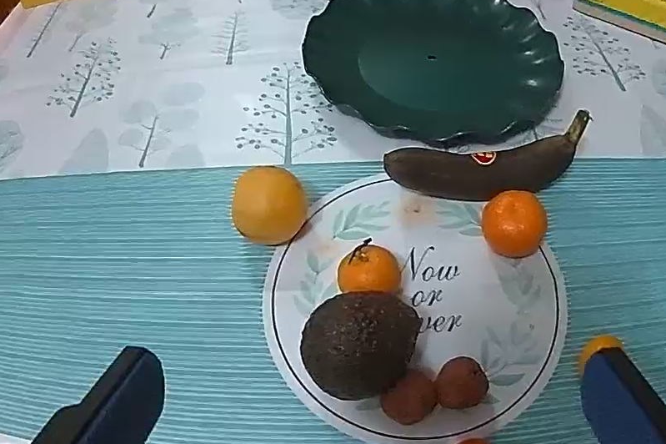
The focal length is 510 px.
can you tell me if the dark green scalloped plastic plate near (434, 58) is down or up from the blackened overripe banana in the picture?
up

The small stemmed mandarin is the target. Which way does the orange tangerine have to move in the image to reach it, right or left?
left

Which horizontal direction does the blackened overripe banana take toward the small stemmed mandarin in this image, right or left?
left

Is the orange tangerine found to the left or right of the dark brown rough-skinned avocado in this wrist-cam image?
right

